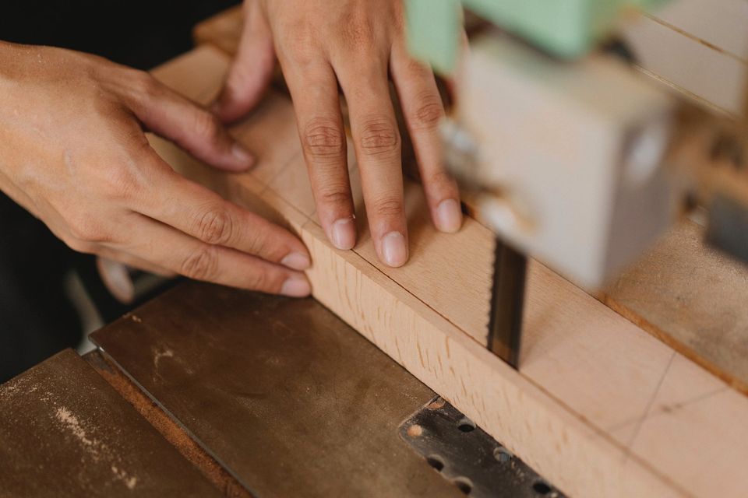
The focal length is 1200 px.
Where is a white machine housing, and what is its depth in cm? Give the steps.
Position in the image: (568, 156)
Opposite edges: (484, 36), (636, 256)
Apparent size = sqrt((636 - 484)^2 + (256 - 36)^2) = 267 px
Actual size ≈ 9.5 cm
Distance from the camera = focal length * actual size / apparent size = 1200 * 9.5 / 267 = 42.7 cm
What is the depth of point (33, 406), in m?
0.584
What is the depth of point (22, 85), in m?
0.624
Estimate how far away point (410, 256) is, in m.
0.605
